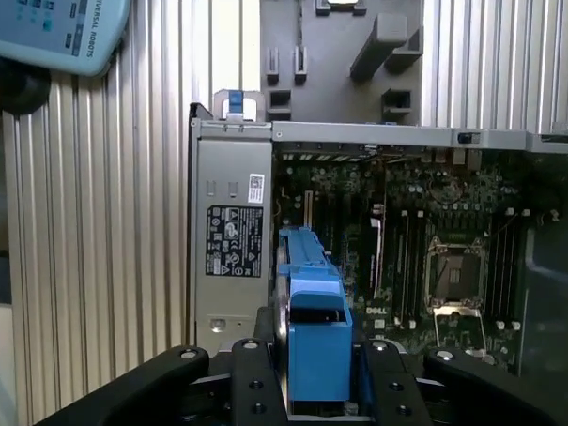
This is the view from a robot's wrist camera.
Q1. From where the camera sits, does the motherboard at (x=428, y=240) lie nearer than the power supply at (x=230, y=240)?
A. No
B. Yes
A1. A.

Q2. What's the depth to the disk at (x=311, y=306)?
A. 4.2 cm
B. 13.0 cm
C. 6.1 cm
D. 8.9 cm
A2. B.

Q3. Depth estimate for the light-blue handheld pendant at (x=53, y=23), please.
A. 20.5 cm
B. 4.3 cm
C. 44.8 cm
D. 9.4 cm
A3. C.

Q4. Depth check: is the point at (x=199, y=255) in front of the point at (x=378, y=383) from the camera's point of view?
A. No
B. Yes
A4. A.

Q5. Check which of the point at (x=256, y=114) and the point at (x=467, y=93) is farther from the camera.
A. the point at (x=467, y=93)
B. the point at (x=256, y=114)
A5. A.

Q6. From where this photo was taken, how far away is the point at (x=465, y=207)?
A. 99.2 cm
B. 32.7 cm
C. 47.4 cm
D. 68.6 cm
A6. C.

Q7. How far do you reckon the power supply at (x=230, y=240) is from the motherboard at (x=428, y=240)?
A. 17.4 cm
B. 11.0 cm
C. 27.8 cm
A7. C.

